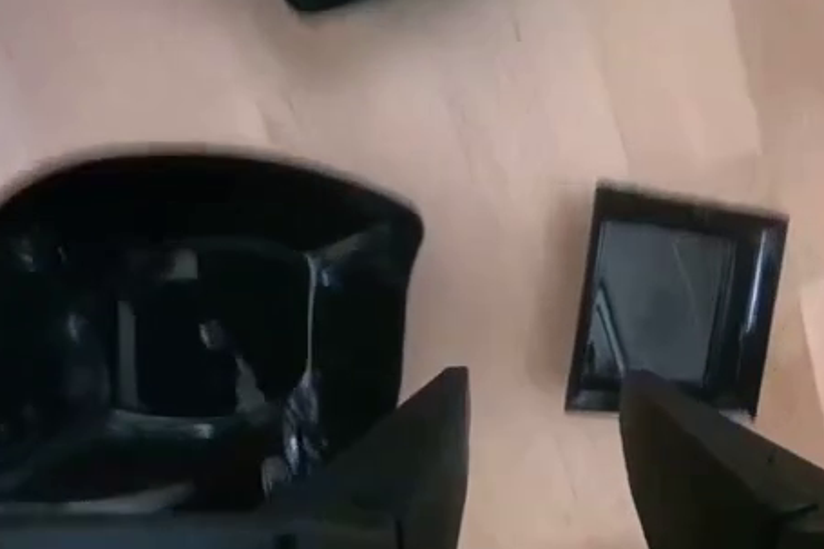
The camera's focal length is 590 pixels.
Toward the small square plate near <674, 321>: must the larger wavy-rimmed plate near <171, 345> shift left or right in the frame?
right
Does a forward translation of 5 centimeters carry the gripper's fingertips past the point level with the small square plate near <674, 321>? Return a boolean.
False
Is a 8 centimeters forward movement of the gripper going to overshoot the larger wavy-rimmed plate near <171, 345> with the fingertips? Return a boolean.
True
